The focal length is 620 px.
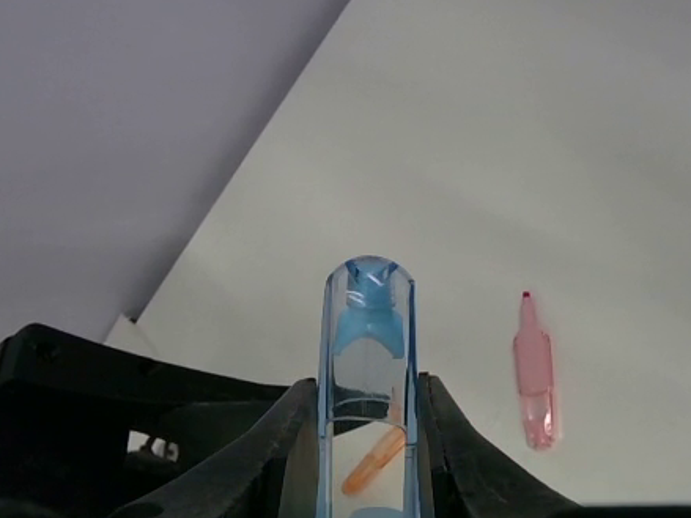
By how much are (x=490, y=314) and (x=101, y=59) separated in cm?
44.4

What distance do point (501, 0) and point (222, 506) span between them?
1.985 feet

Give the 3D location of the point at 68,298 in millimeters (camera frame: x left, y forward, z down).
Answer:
(315, 731, 46)

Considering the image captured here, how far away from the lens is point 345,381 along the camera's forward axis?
5.49 inches

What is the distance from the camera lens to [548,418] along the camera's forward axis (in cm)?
41.8

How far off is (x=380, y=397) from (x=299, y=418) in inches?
1.31

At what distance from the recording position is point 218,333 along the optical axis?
0.649 metres

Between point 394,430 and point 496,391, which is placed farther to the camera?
point 496,391

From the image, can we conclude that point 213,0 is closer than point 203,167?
Yes

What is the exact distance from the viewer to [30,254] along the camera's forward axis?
0.680 metres

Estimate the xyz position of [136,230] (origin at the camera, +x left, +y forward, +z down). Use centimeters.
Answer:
(24.0, 74.0, -3.1)

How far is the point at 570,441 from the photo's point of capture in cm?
40.9

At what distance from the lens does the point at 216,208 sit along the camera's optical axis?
2.379 feet

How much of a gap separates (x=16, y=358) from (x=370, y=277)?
0.414 feet

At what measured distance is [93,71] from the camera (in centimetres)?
63.1

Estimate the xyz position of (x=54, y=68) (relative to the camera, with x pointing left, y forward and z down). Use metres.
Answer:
(0.268, 0.609, -0.175)

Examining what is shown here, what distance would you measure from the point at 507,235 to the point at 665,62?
17.7 cm

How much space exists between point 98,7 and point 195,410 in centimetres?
51.7

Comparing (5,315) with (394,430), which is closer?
(394,430)

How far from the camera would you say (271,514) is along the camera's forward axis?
8.2 centimetres

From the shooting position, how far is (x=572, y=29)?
0.532 metres

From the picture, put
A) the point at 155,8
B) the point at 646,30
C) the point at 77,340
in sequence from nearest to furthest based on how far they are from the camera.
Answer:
the point at 77,340 < the point at 646,30 < the point at 155,8

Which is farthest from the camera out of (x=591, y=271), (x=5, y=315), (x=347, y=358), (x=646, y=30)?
(x=5, y=315)
